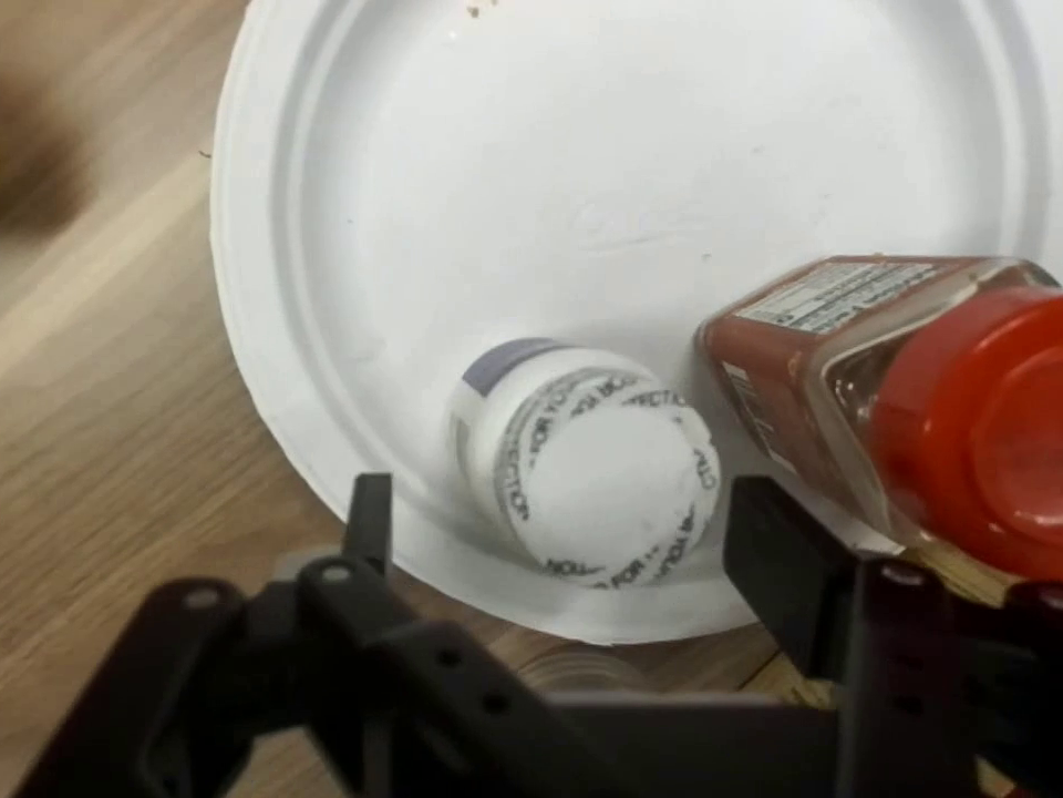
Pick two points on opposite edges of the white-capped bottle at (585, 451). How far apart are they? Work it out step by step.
Physical size ≈ 4.0 cm
Endpoints: (503, 539), (657, 377)
Size in pixels = √((657 − 503)² + (539 − 377)²) = 224 px
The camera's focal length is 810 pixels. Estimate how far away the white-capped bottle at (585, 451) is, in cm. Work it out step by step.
Distance from the camera = focal length × physical size ÷ size in pixels = 810 × 4.0 ÷ 224 = 14.5 cm
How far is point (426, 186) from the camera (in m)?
0.218
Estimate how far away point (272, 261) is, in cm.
20.4
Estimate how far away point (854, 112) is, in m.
0.210
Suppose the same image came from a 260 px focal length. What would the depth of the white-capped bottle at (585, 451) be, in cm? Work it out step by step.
Distance from the camera = focal length × physical size ÷ size in pixels = 260 × 4.0 ÷ 224 = 4.6 cm
